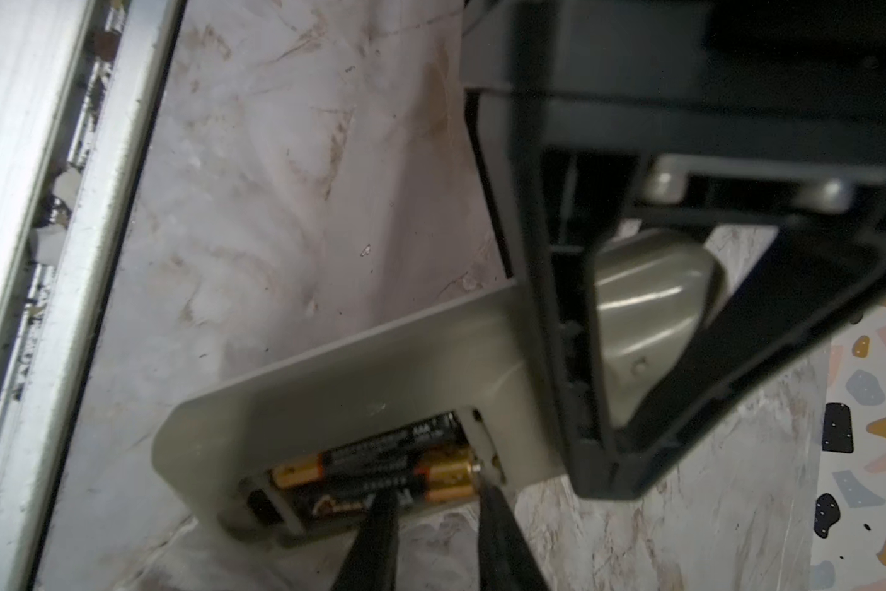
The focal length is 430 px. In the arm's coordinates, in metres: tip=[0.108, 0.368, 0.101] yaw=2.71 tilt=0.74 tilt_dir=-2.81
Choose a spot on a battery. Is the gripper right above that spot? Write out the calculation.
Battery: pixel (384, 452)
Spot straight below the gripper: (434, 510)
Error right in the image ≈ -0.010 m
Error up in the image ≈ 0.013 m
Image right, in the arm's axes = (cos(yaw), sin(yaw)) = (cos(2.71), sin(2.71)) = (-0.908, 0.418)
Image up, in the arm's axes = (-sin(yaw), cos(yaw)) = (-0.418, -0.908)
Move = error right × image right + error up × image up = -0.010 × (-0.908, 0.418) + 0.013 × (-0.418, -0.908) = (0.004, -0.016) m
Goal = tip + move = (0.108, 0.368) + (0.004, -0.016) = (0.112, 0.352) m
Length of the move = √(0.004² + (-0.016)²) = 0.016 m
Lined up (within 0.02 m)? 0.016 < 0.02, so yes
